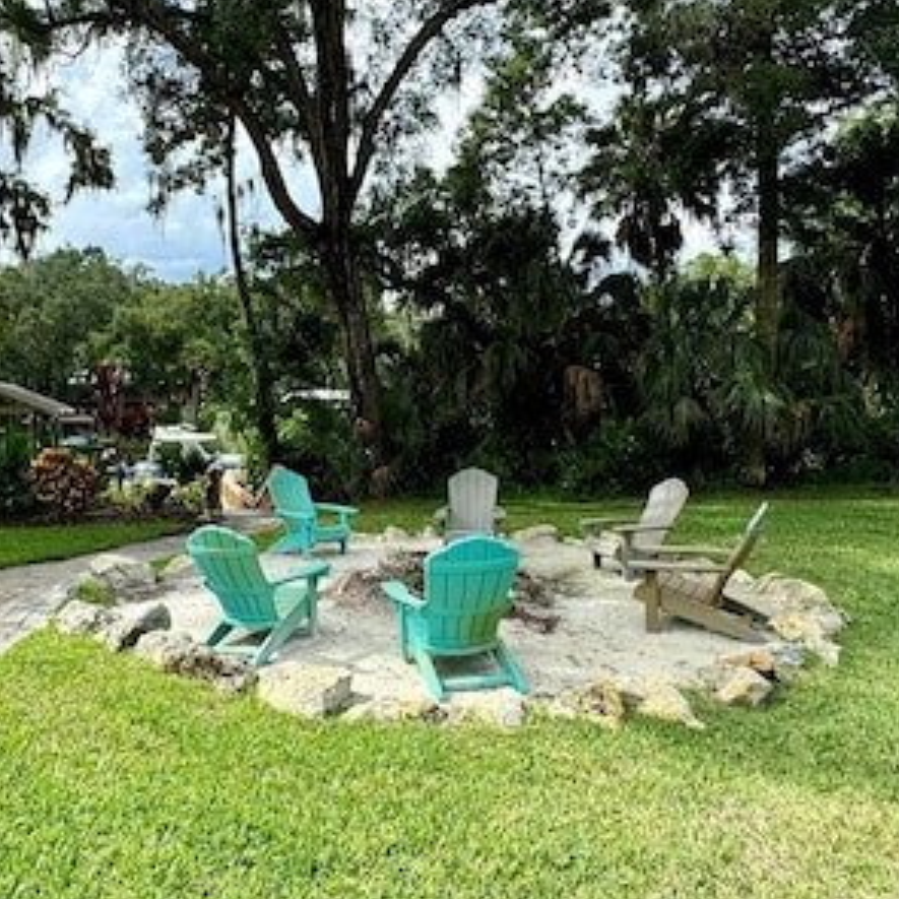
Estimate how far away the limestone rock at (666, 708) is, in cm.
379.3
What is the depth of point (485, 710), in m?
3.760
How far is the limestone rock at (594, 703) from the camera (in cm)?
378.9
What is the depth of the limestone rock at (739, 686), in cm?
397.3
